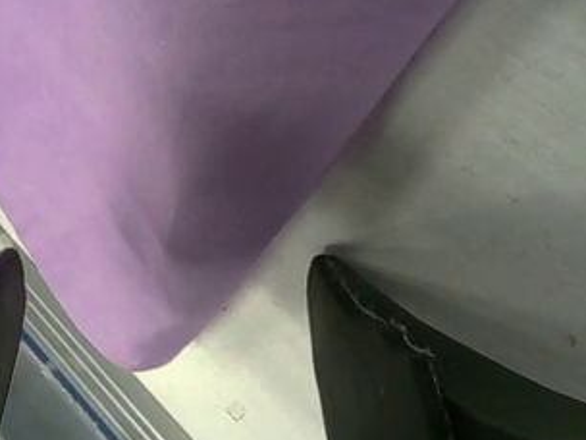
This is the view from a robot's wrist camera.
Which of pixel (78, 29) and pixel (293, 60) is the camera farther from?
Answer:
pixel (78, 29)
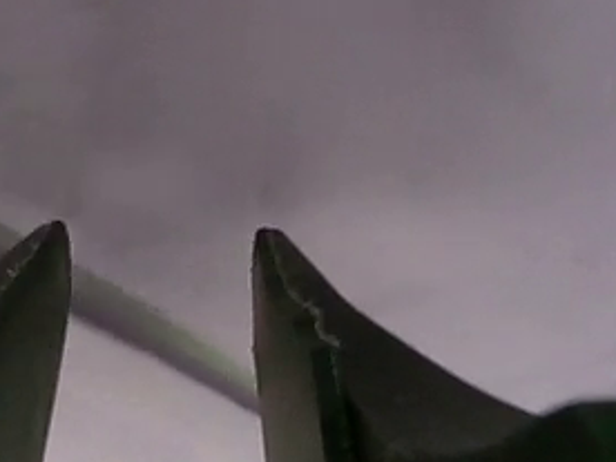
Which of pixel (291, 369) and pixel (297, 36) is the camera farther from?
Answer:
pixel (297, 36)
